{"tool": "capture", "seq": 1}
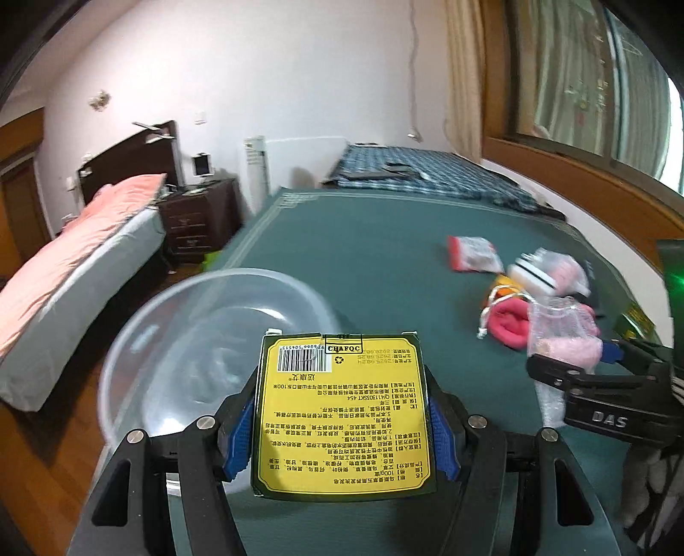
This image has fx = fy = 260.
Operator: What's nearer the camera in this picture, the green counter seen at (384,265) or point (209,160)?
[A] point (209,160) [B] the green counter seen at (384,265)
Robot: B
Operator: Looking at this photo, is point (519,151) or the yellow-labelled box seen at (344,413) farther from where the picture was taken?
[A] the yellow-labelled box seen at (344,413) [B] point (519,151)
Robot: B
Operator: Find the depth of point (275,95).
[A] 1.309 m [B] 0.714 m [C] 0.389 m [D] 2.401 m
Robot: A
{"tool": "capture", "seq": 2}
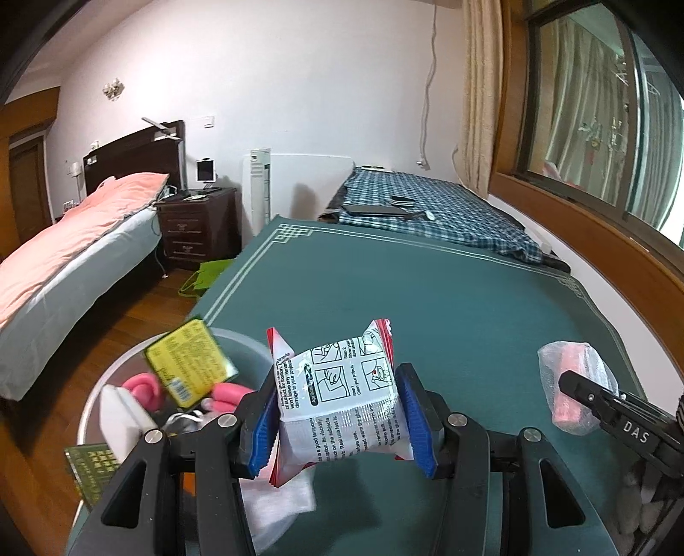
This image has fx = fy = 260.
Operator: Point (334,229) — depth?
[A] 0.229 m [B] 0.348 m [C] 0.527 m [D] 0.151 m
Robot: C
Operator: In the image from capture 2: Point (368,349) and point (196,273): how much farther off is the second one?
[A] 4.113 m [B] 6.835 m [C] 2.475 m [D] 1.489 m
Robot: D
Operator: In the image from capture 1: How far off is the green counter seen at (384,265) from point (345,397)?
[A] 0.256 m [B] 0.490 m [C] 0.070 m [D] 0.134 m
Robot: A
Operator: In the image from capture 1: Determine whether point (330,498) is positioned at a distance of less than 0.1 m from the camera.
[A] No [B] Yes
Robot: B
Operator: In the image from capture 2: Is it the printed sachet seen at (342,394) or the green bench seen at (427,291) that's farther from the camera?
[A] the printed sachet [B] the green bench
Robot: B
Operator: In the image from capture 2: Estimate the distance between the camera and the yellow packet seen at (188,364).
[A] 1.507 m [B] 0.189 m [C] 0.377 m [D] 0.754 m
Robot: B
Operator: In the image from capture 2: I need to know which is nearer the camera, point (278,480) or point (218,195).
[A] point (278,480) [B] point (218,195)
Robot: A
